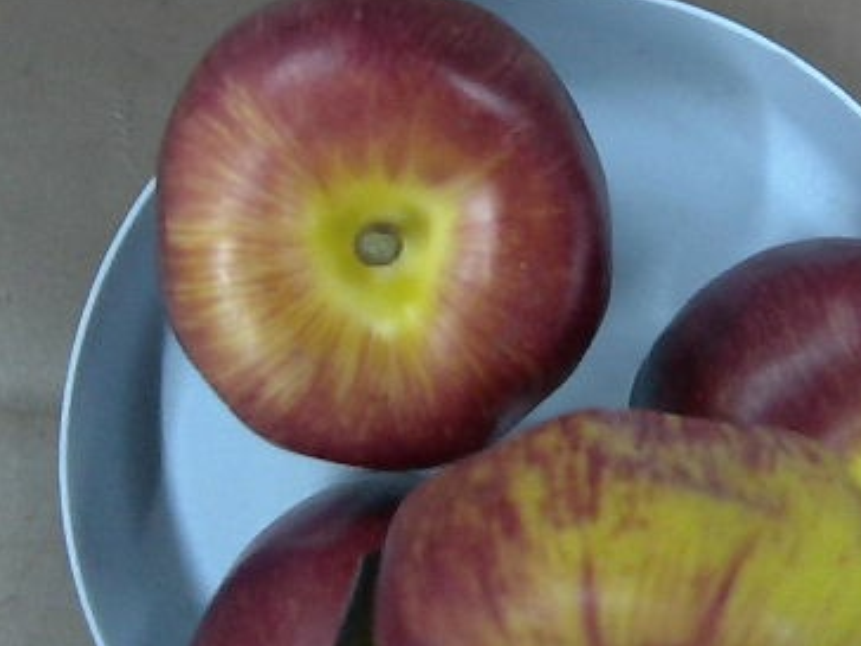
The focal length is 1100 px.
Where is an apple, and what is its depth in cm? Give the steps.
Pixel: (386, 211)
Endpoints: (159, 224), (609, 224)
Apparent span = 609 − 159 = 450 px
True span ≈ 6.6 cm
Distance from the camera = focal length × true span ÷ apparent span = 1100 × 6.6 ÷ 450 = 16.1 cm
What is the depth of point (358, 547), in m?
0.170
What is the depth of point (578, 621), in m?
0.107
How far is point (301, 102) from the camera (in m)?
0.155
